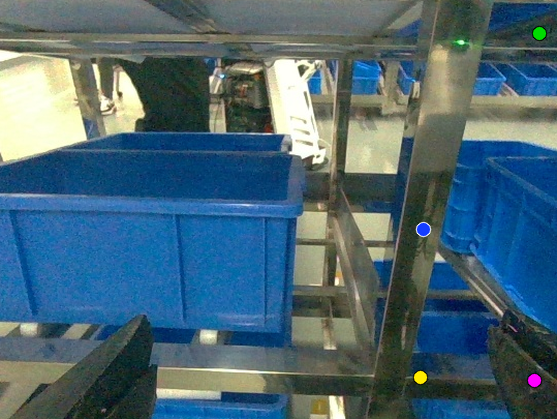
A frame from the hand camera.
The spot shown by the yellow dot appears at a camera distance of 45.7 cm.
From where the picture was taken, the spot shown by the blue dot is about 36.0 cm away.
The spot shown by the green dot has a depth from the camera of 50.0 cm.
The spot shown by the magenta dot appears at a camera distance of 8.4 cm.
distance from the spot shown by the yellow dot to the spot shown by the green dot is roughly 43.1 cm
